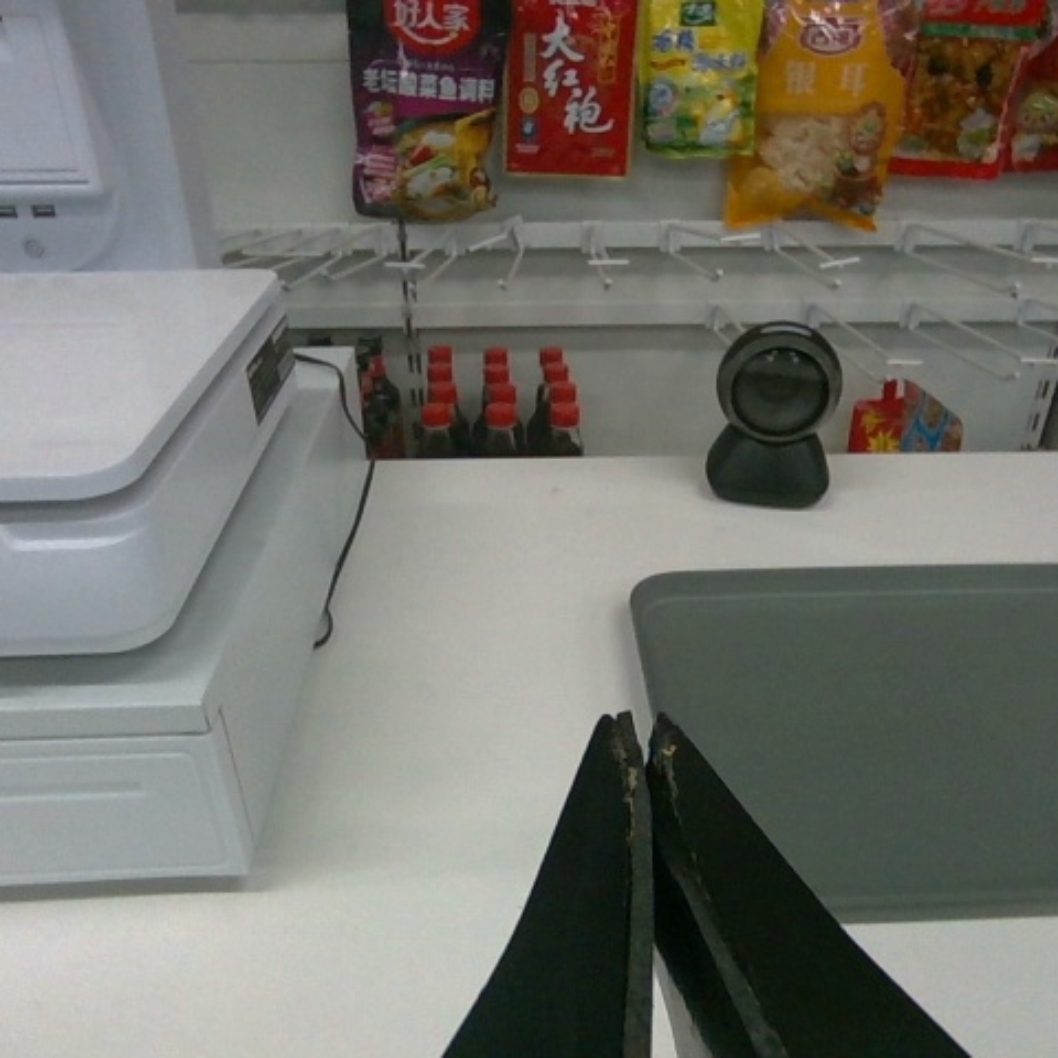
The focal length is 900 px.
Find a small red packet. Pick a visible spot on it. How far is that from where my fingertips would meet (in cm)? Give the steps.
Where the fingertips would meet: at (628, 751), depth ≈ 10.0 cm
Small red packet: at (571, 49), depth ≈ 96.0 cm
Forward = object depth - fingertip depth = 96.0 - 10.0 = 86.0 cm
Right of the fingertips ≈ 1.4 cm
Down from the fingertips ≈ -56.6 cm
Total distance = √(forward² + right² + down²) = √(86.0² + 1.4² + (-56.6)²) = 103.0 cm
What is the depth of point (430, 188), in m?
1.00
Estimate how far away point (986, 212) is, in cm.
110.4
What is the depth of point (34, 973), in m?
0.34
